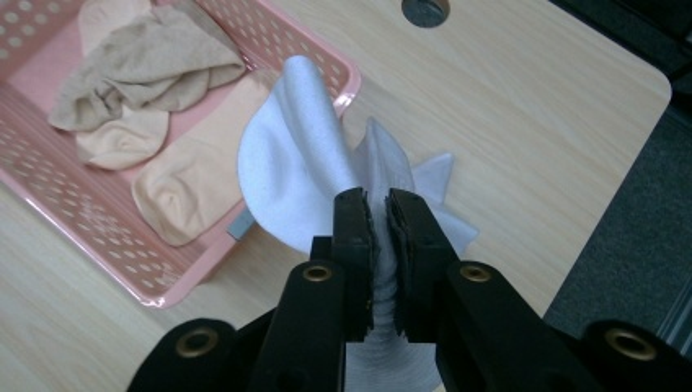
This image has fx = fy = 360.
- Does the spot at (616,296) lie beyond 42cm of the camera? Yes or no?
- Yes
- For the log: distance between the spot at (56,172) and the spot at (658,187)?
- 132.7cm
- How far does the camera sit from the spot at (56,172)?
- 28.6cm
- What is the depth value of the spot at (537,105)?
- 33.9cm
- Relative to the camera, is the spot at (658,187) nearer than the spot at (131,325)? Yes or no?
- No
